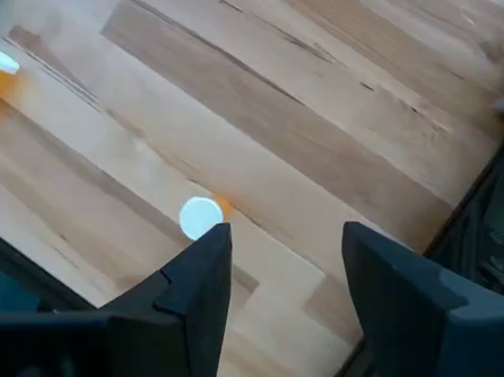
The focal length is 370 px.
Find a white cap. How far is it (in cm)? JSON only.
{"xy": [201, 212], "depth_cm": 22.6}
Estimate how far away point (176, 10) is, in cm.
28.6
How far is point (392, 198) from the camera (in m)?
0.281
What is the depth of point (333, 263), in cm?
28.4
